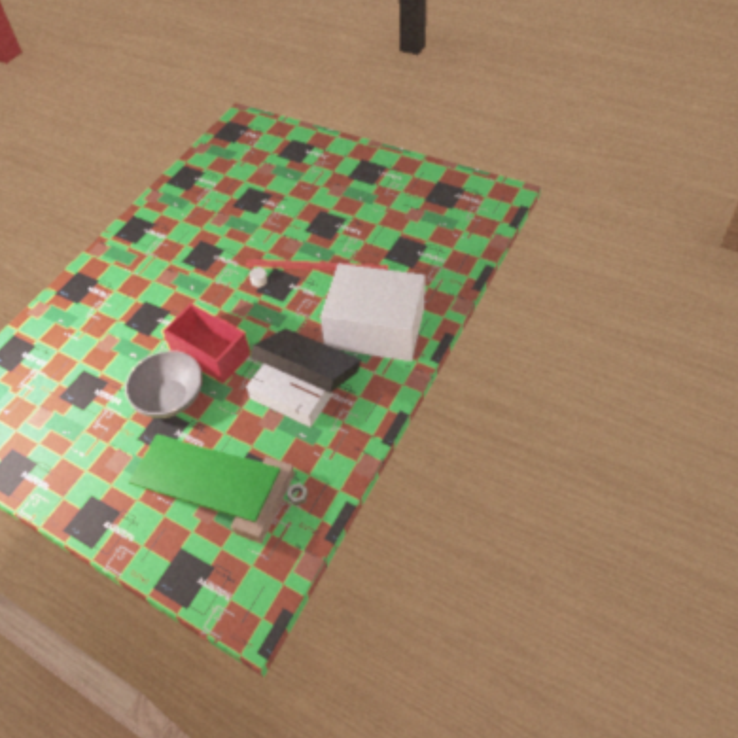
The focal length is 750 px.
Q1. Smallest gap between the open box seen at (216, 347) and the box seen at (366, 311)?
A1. Roughly 12.5 cm.

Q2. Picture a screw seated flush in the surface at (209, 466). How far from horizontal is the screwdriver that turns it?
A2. Roughly 82 deg.

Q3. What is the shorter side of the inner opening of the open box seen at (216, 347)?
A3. Roughly 6.3 cm.

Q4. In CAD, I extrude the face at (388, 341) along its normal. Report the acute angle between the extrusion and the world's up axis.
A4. Roughly 90 deg.

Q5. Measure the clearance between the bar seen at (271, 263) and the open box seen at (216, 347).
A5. Roughly 15.5 cm.

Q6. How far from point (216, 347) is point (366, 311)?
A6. Roughly 26.9 cm.

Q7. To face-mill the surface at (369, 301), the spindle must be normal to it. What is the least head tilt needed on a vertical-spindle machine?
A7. Roughly 0 deg.

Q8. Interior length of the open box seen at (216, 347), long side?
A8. Roughly 11.3 cm.

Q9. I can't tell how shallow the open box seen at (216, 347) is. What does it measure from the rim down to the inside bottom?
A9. Roughly 5.7 cm.

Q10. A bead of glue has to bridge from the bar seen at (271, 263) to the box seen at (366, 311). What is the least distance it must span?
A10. Roughly 6.0 cm.

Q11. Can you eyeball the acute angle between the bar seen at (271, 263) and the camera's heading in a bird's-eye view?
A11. Roughly 80 deg.

